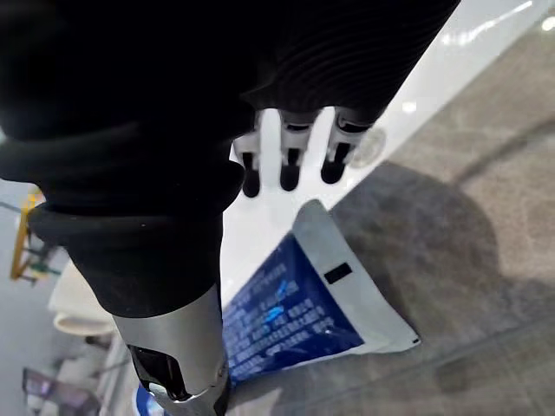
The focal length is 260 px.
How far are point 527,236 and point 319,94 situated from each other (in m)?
0.10

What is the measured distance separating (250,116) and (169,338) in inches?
2.41

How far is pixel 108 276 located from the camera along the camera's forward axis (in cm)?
6.1

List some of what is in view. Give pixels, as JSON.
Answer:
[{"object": "tube", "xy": [295, 311]}]

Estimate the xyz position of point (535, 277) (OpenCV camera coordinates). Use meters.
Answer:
(0.098, 0.022, 0.096)

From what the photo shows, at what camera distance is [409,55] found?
0.06m

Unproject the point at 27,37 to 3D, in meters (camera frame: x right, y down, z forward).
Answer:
(-0.031, -0.023, 0.033)

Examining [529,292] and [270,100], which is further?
[529,292]

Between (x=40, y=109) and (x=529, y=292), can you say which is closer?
(x=40, y=109)

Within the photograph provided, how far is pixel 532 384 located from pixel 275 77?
125mm

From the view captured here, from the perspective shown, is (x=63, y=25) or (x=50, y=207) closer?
(x=63, y=25)

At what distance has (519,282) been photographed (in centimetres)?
9.9

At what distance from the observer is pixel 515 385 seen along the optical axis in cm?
8.8

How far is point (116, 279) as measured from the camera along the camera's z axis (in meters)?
0.06

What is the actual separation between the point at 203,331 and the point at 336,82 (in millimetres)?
77

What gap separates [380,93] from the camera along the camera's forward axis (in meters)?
0.07

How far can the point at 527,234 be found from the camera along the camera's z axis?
0.10m

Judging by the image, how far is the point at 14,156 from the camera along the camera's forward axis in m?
0.05
